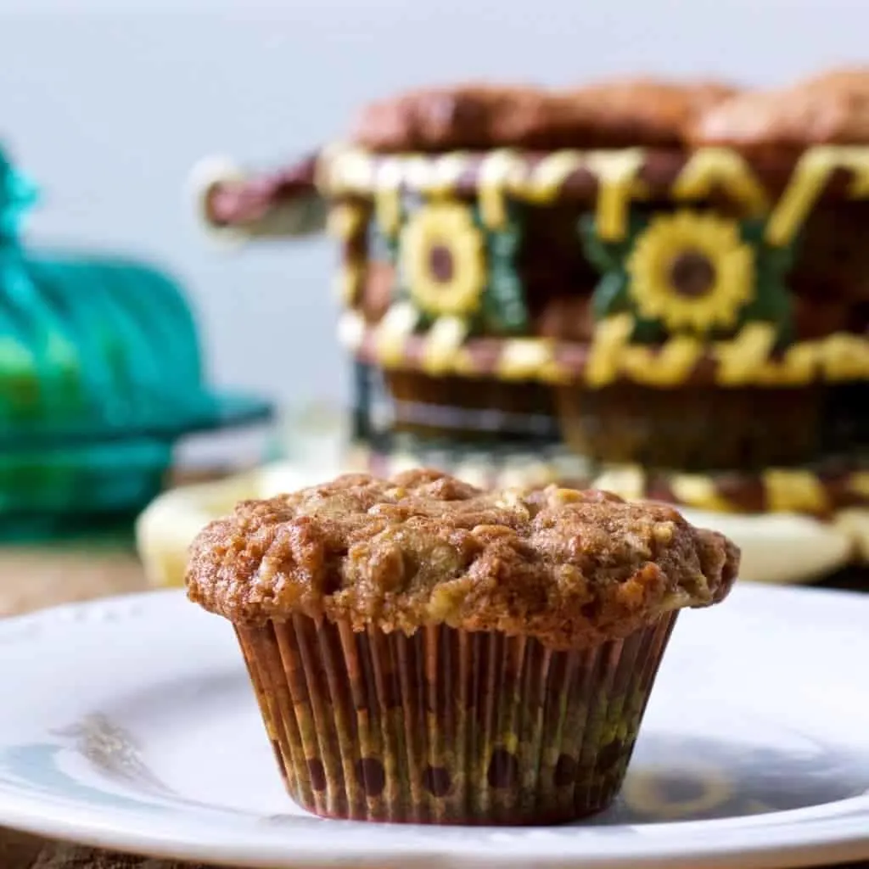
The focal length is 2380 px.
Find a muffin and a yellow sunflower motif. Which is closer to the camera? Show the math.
Muffin: at (451, 640), depth ≈ 36.3 cm
Yellow sunflower motif: at (692, 272), depth ≈ 55.7 cm
Comparison: 36.3 < 55.7
Answer: muffin
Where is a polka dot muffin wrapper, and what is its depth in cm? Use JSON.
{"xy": [448, 720], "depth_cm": 37.1}
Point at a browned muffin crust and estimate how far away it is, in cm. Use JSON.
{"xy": [456, 557], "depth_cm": 35.6}
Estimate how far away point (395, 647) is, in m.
0.366
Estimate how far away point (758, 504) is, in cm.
56.5
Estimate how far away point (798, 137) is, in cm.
55.8
